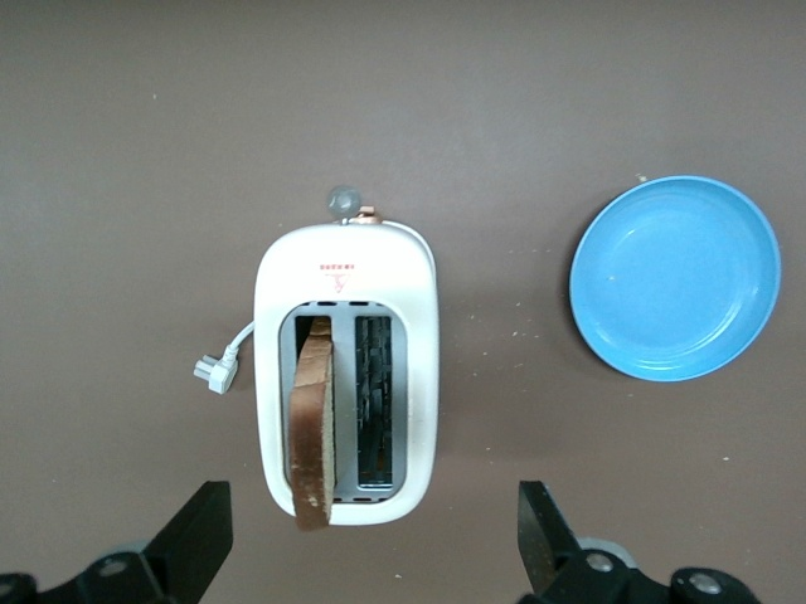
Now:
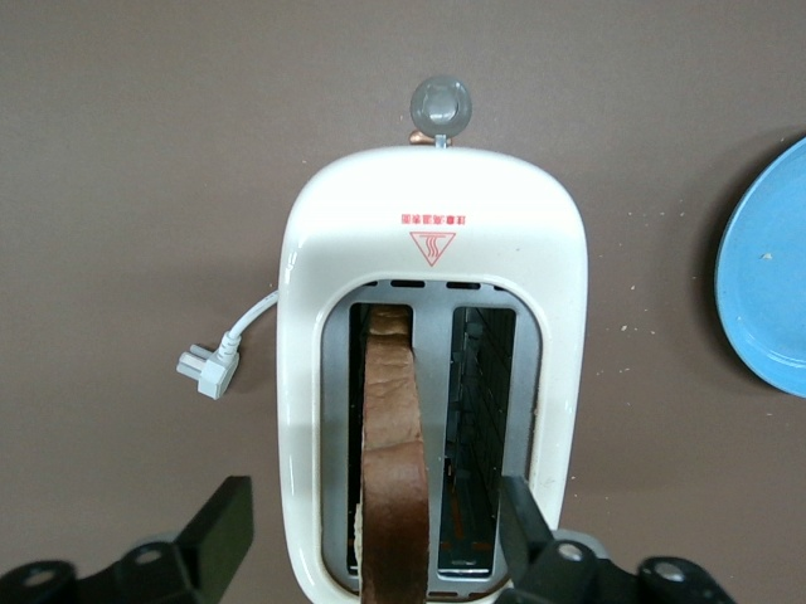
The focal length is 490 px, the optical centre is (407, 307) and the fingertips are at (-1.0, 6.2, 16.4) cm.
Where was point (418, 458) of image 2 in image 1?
[320, 390]
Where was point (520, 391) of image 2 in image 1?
[398, 366]
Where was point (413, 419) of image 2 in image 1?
[321, 373]
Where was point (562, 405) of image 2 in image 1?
[423, 372]
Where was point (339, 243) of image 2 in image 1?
[285, 283]
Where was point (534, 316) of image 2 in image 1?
[401, 319]
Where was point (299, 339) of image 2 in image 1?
[265, 338]
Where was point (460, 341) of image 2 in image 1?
[361, 337]
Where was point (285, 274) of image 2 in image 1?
[256, 302]
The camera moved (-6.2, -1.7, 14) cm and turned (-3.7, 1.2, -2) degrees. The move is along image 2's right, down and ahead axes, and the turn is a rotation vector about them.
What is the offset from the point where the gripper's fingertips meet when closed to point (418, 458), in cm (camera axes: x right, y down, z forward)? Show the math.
In image 1: (320, 390)
Lens distortion: small
With the camera's turn undone = (320, 390) rotated by (3.7, -1.2, 2) degrees = (308, 355)
Parallax in x = 308 - 418 = -110 px
Pixels from centre = 308 - 407 = -99 px
Depth = (focal length · move right - pixels from centre · move ahead) / parallax = (490 · (-6.2) - (-99) · 14) / (-110) = (-3038 - (-1386)) / (-110) = -1652 / (-110) = 15.0 cm
Right of the camera = (x - centre x) · depth / focal length = (418 - 407) · 15.0 / 490 = 0.3 cm
Down from the camera = (y - centre y) · depth / focal length = (458 - 307) · 15.0 / 490 = 4.6 cm
Offset = (right, down, depth) - fingertips = (0.3, 4.6, 15.0) - (-1.0, 6.2, 16.4) = (1.3, -1.6, -1.4) cm
Between the fingers? maybe
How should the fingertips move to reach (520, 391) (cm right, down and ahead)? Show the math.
In image 1: (398, 366)
Lens distortion: small
With the camera's turn undone = (398, 366) rotated by (3.7, -1.2, 2) degrees = (386, 334)
Parallax in x = 386 - 520 = -134 px
Pixels from centre = 386 - 407 = -21 px
Depth = (focal length · move right - pixels from centre · move ahead) / parallax = (490 · (-6.2) - (-21) · 14) / (-134) = (-3038 - (-294)) / (-134) = -2744 / (-134) = 20.5 cm
Right of the camera = (x - centre x) · depth / focal length = (520 - 407) · 20.5 / 490 = 4.7 cm
Down from the camera = (y - centre y) · depth / focal length = (391 - 307) · 20.5 / 490 = 3.5 cm
Offset = (right, down, depth) - fingertips = (4.7, 3.5, 20.5) - (-1.0, 6.2, 16.4) = (5.7, -2.7, 4.1) cm
Between the fingers? no
